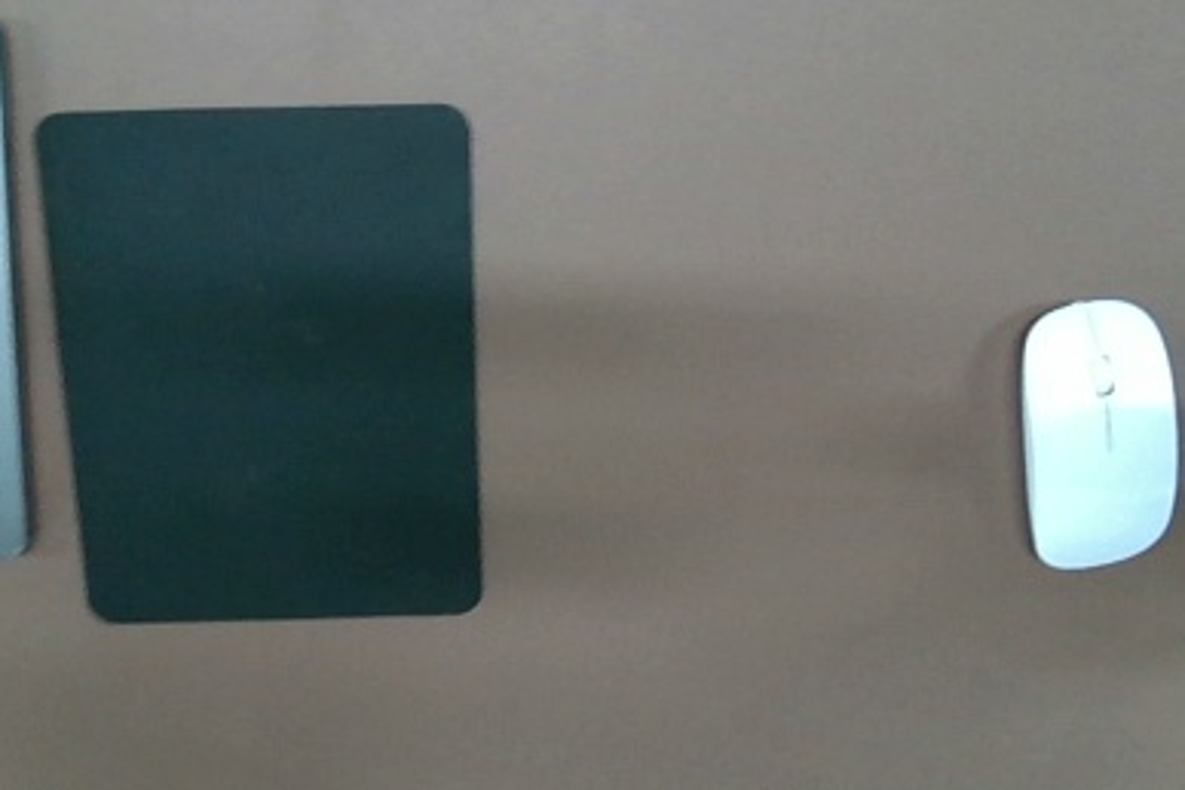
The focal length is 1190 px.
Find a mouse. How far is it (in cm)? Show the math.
Pixel: (1103, 442)
Endpoints: (1100, 301), (1100, 564)
Span in pixels = 564 - 301 = 263 px
True span ≈ 10.9 cm
Depth = focal length * true span / span in pixels = 1190 * 10.9 / 263 = 49.3 cm
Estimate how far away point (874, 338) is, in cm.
47.2
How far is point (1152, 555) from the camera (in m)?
0.500
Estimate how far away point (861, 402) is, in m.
0.479
